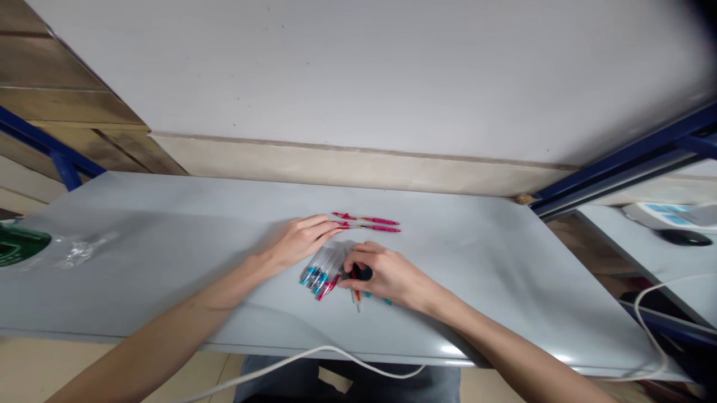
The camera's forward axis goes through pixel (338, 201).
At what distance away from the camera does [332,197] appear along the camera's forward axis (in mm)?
436

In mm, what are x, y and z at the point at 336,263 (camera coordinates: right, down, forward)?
(-3, 145, 313)

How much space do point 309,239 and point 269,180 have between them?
29.2cm

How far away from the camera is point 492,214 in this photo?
42.6 centimetres

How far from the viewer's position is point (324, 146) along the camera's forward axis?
1.251 ft

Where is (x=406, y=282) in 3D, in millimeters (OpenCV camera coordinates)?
(86, 135, 222)

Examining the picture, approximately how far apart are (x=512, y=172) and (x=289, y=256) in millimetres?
514

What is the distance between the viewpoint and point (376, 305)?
0.883ft

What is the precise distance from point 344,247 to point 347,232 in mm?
40

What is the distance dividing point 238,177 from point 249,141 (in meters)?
0.14

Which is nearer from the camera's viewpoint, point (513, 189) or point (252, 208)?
point (252, 208)

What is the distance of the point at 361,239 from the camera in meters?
0.35

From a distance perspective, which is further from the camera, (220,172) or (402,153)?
(220,172)

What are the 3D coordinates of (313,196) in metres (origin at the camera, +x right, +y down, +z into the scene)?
(-0.060, -0.014, 0.435)

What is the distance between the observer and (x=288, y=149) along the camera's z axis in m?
0.39

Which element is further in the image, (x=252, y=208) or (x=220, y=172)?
(x=220, y=172)

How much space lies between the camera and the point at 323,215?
0.29m

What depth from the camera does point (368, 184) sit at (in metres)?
0.46

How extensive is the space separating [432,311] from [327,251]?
18.1 cm

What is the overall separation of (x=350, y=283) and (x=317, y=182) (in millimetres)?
311

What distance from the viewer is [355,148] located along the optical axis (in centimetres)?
38.4
